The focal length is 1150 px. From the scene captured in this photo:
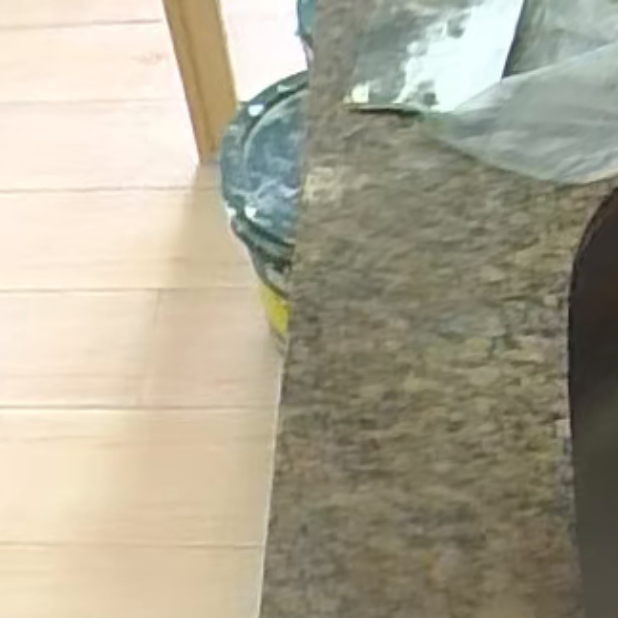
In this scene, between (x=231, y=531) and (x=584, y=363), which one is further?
(x=231, y=531)

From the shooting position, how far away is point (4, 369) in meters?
1.573

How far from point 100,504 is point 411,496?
108.9 cm

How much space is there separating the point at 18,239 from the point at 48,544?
50.5cm

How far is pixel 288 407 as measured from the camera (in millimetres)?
442

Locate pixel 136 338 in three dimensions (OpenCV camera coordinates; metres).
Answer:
(-0.240, 0.041, 1.601)

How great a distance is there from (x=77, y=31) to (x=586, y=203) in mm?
1638

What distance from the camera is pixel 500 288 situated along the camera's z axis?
1.550ft

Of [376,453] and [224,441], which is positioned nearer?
[376,453]

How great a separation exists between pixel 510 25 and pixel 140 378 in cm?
107.0

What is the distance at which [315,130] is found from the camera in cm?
53.7

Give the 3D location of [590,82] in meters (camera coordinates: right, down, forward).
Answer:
(0.119, -0.095, 0.485)

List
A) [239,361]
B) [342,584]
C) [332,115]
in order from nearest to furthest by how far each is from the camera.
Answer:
[342,584], [332,115], [239,361]

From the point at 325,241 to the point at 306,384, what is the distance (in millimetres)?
75

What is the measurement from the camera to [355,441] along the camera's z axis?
43.0 cm

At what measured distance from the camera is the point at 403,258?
19.15 inches

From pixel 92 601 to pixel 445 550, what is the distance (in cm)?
104.5

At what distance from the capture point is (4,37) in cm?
199.3

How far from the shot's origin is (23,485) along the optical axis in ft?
4.814

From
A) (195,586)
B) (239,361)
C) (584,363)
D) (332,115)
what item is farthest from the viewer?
(239,361)

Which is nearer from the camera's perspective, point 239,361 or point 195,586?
point 195,586

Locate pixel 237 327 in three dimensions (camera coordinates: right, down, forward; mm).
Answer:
(-98, 25, 1584)

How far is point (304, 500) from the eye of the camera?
416mm
